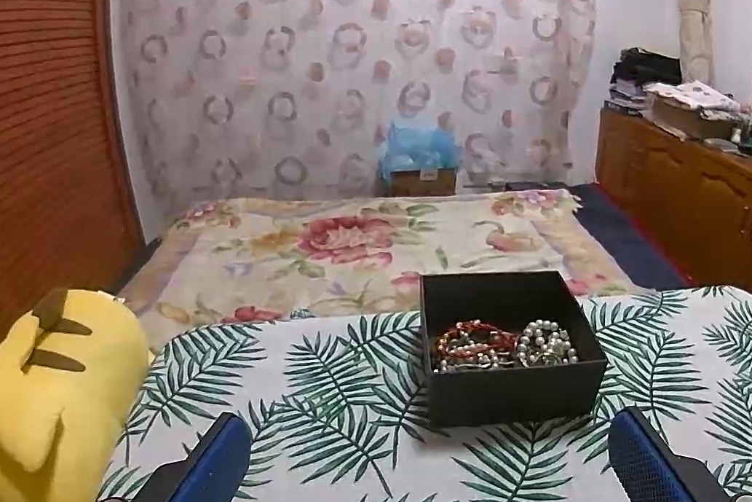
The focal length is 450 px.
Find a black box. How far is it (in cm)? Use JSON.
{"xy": [465, 398], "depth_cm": 30.4}
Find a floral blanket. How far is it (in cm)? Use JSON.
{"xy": [250, 257], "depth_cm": 114.1}
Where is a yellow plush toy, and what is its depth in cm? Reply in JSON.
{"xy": [85, 343], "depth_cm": 50.2}
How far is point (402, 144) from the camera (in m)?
2.089
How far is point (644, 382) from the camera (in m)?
0.354
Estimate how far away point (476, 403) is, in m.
0.307
